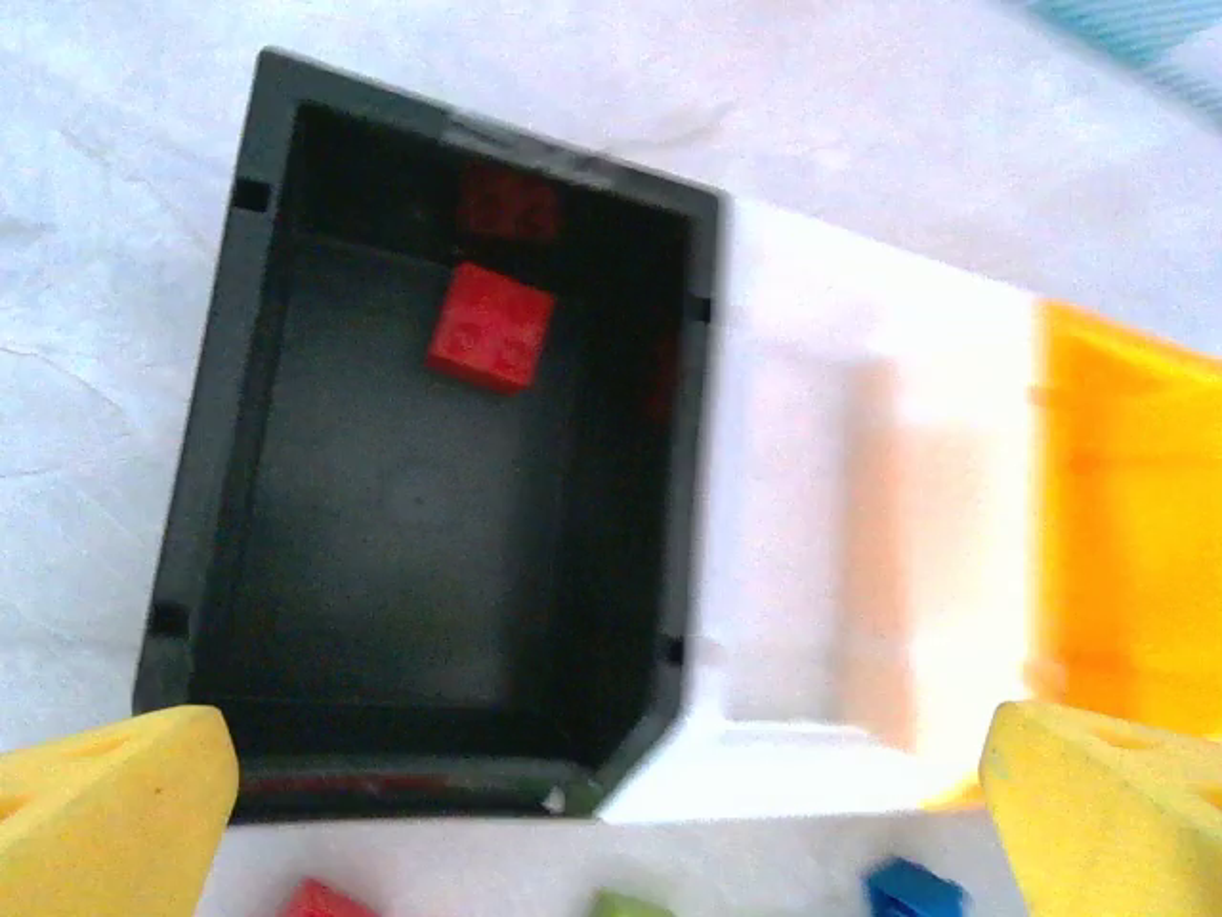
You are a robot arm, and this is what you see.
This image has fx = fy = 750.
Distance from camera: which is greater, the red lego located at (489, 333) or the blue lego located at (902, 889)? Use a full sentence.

Of the pair the red lego located at (489, 333) and the blue lego located at (902, 889), the one farther out is the blue lego.

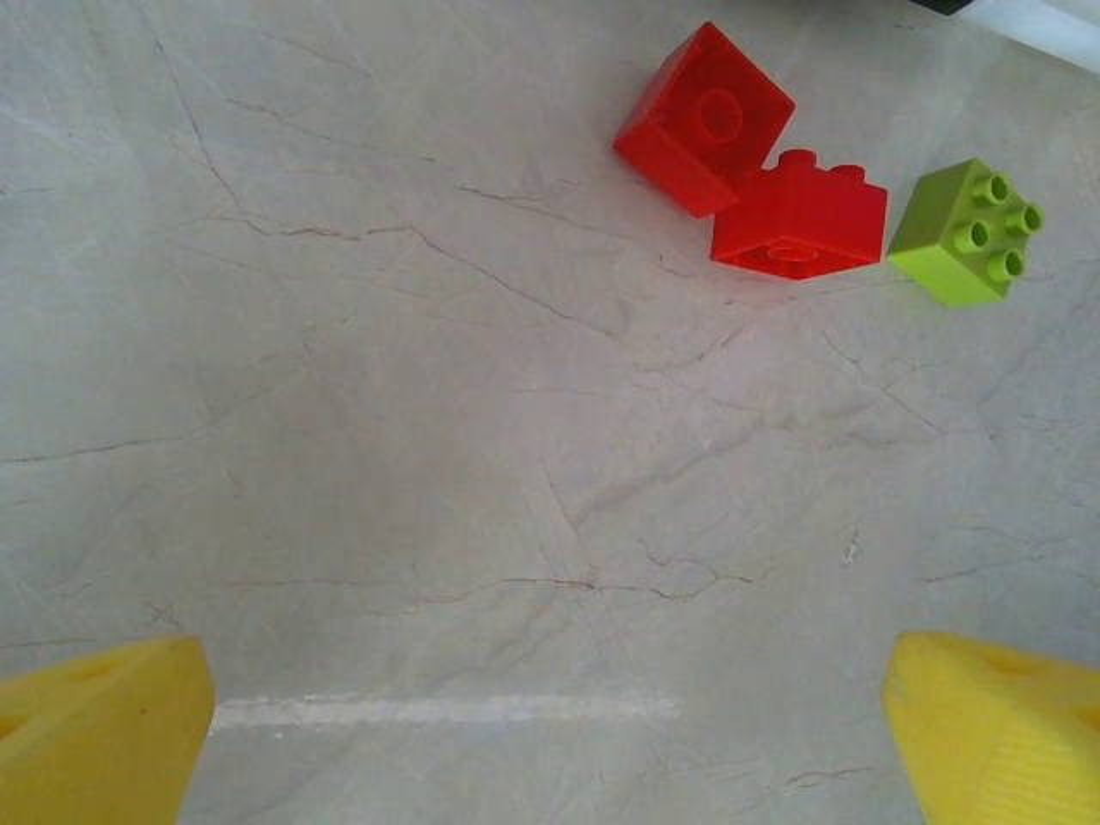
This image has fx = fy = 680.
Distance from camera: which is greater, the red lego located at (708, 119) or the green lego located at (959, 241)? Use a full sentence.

Of the pair the red lego located at (708, 119) and the green lego located at (959, 241), the one farther out is the green lego.

